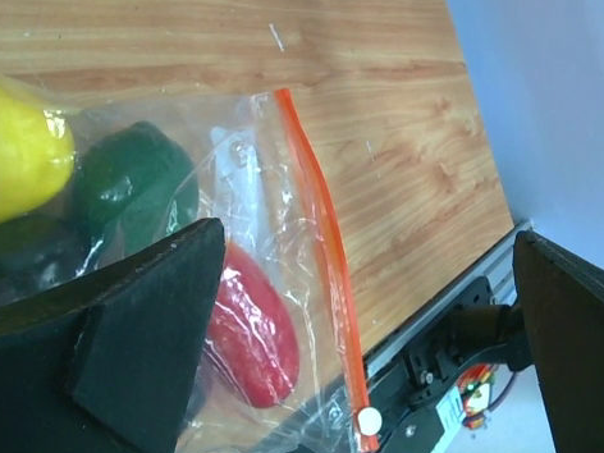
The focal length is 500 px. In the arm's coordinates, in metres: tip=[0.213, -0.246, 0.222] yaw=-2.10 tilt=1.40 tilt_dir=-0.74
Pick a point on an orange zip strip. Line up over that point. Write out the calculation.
Orange zip strip: at (330, 257)
Going straight down, the gripper lands at: (76, 305)
Gap right in the image: about 0.116 m
Gap up in the image: about 0.040 m
Image right, in the arm's axes = (cos(yaw), sin(yaw)) = (cos(-2.10), sin(-2.10)) = (-0.505, -0.863)
Image up, in the arm's axes = (-sin(yaw), cos(yaw)) = (0.863, -0.505)
Move = gap right * image right + gap up * image up = 0.116 * (-0.505, -0.863) + 0.040 * (0.863, -0.505) = (-0.024, -0.120) m
New position = tip + move = (0.213, -0.246) + (-0.024, -0.120) = (0.189, -0.366) m
Length of the move = sqrt((-0.024)^2 + (-0.120)^2) = 0.122 m
Lined up before the move (within 0.02 m)? 0.122 >= 0.02, so no
